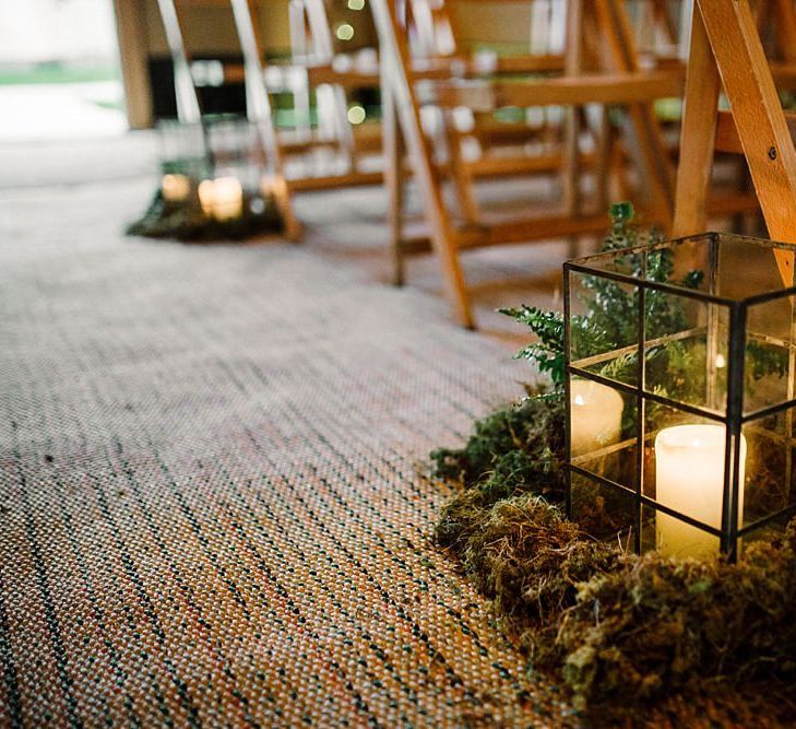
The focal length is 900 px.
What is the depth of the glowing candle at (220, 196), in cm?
312.3
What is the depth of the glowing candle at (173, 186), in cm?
326.8
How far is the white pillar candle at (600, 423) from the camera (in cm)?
102.3
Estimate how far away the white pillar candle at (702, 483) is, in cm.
93.6
